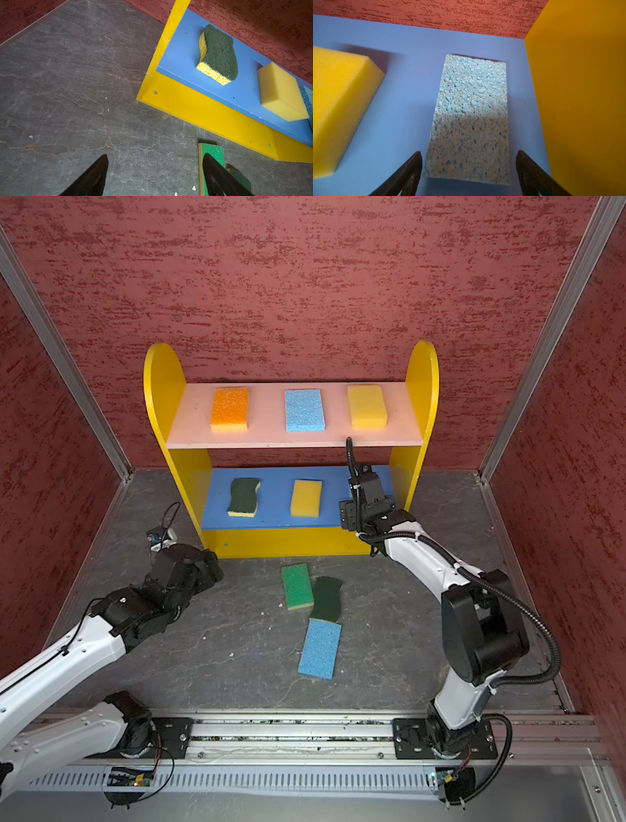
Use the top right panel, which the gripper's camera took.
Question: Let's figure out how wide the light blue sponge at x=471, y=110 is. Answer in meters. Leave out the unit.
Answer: 0.076

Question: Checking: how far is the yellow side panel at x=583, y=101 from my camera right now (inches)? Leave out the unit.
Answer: 3.4

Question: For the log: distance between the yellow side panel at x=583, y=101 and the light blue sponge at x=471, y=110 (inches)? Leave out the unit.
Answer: 3.6

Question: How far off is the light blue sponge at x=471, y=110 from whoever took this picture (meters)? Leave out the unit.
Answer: 0.115

